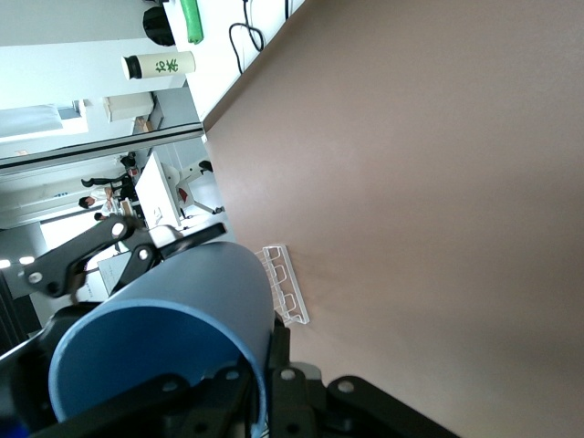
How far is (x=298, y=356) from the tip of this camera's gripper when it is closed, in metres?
1.045

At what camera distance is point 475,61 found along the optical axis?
1.309ft

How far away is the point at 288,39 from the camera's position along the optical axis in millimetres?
679

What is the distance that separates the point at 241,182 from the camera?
1100 millimetres

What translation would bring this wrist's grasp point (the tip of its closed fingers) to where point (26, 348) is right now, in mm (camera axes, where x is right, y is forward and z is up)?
(-140, 32, -12)

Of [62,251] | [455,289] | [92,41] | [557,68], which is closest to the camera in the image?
[62,251]

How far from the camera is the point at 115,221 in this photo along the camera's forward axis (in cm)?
23.3

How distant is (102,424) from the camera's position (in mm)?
93

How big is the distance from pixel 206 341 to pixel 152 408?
0.089 m

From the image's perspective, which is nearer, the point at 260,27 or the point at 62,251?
the point at 62,251

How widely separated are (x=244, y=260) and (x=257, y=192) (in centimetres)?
85.4

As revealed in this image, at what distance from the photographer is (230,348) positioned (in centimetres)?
18.7

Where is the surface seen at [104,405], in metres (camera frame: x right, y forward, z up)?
(-0.055, 0.101, -0.053)

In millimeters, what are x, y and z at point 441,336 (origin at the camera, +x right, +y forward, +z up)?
(241, 576, -190)

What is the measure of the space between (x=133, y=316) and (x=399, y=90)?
0.463 meters

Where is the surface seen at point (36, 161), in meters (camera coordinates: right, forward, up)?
(-0.772, 1.045, 0.178)

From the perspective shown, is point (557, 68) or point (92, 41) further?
point (92, 41)

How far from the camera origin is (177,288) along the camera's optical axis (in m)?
0.126

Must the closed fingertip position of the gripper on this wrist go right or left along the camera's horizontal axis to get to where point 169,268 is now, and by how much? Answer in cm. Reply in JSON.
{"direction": "left", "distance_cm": 4.1}

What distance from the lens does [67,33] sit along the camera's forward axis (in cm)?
190.6

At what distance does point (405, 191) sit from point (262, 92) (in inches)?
17.79

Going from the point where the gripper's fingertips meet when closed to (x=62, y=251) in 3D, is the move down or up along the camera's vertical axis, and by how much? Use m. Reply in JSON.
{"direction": "up", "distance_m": 0.039}

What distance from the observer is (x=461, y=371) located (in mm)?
564

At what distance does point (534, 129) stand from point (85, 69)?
8.319ft

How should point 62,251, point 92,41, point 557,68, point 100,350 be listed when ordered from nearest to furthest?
point 100,350
point 62,251
point 557,68
point 92,41

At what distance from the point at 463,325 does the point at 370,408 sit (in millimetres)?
502

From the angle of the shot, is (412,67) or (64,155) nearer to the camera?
(412,67)
